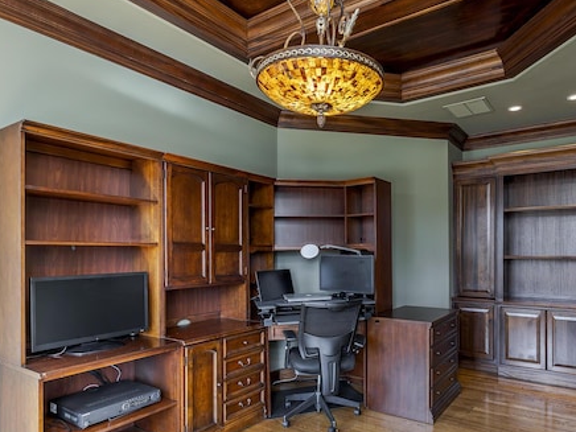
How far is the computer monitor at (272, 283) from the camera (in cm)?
371.4
